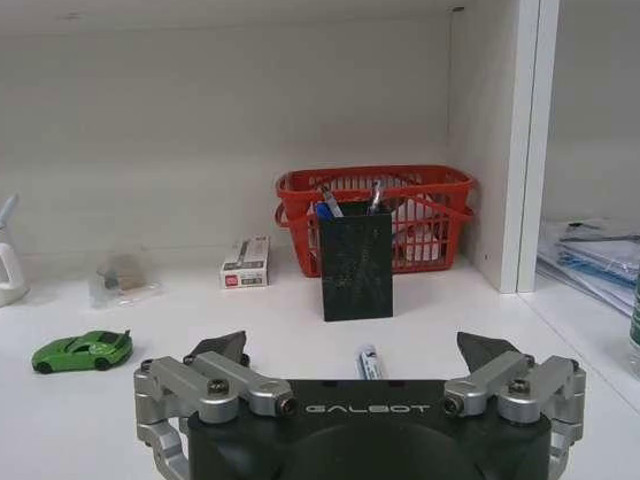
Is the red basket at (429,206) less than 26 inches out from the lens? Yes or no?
yes
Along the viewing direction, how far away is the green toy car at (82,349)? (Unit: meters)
0.397
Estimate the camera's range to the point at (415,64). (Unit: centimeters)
65.5
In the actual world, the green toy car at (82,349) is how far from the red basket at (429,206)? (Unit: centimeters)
38.5
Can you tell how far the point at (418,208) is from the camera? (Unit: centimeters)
54.0
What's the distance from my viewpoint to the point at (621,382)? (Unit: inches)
13.4
